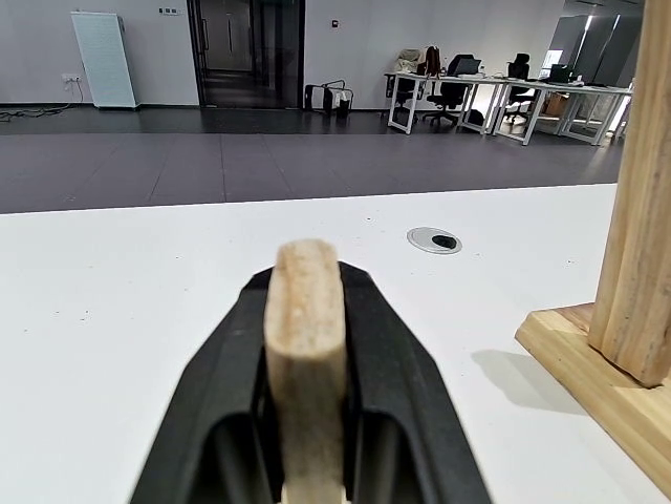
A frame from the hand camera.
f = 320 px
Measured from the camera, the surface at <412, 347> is 6.2 centimetres away.
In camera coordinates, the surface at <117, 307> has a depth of 22.0 centimetres.
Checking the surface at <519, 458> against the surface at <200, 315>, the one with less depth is the surface at <519, 458>.
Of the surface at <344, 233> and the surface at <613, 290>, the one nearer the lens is the surface at <613, 290>.
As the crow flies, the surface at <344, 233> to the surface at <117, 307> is 20.6 centimetres.
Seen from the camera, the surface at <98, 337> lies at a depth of 19.8 centimetres.
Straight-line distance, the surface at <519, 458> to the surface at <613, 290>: 9.9 centimetres.
